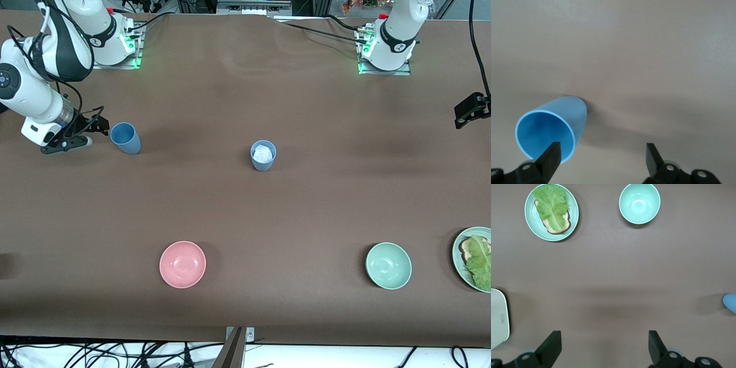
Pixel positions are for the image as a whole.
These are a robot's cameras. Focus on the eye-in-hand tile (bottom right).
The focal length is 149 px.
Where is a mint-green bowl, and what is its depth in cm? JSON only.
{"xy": [639, 203], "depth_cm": 52.7}
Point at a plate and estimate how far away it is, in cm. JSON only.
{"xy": [531, 217], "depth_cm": 55.1}
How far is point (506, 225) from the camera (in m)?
0.572
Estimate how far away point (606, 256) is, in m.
0.571
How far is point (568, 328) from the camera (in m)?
0.625
